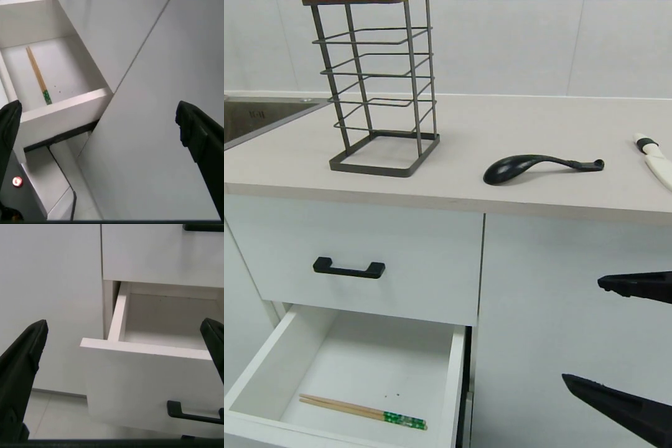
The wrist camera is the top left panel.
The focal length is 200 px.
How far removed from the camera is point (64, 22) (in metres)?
0.581

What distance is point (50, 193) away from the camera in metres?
0.547

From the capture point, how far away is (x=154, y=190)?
0.344 m

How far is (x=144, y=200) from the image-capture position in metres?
0.382

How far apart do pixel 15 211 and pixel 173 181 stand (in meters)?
0.442

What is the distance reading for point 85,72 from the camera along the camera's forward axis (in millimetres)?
581

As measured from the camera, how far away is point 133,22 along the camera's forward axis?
0.864 ft

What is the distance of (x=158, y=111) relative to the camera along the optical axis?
27.5 cm

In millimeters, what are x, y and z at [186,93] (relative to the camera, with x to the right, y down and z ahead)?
(77, -19, 226)

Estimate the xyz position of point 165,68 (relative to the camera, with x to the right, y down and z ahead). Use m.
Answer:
(0.059, -0.050, 0.240)

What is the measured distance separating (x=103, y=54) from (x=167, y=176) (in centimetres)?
21.7

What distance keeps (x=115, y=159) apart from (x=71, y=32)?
0.423 metres

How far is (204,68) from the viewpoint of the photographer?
0.199m

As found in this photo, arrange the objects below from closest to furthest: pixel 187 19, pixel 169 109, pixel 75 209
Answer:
pixel 187 19
pixel 169 109
pixel 75 209

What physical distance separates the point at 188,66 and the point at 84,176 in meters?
0.673

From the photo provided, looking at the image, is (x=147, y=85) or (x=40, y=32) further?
(x=40, y=32)

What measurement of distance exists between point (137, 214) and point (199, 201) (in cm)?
19.9

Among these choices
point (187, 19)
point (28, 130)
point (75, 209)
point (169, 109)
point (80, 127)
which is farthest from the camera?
point (75, 209)

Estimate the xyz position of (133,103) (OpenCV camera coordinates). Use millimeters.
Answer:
(31, -13, 316)

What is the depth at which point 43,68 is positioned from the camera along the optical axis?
0.554 m

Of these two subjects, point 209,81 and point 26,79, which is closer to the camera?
point 209,81

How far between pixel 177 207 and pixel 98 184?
1.095 feet

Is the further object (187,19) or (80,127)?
(80,127)
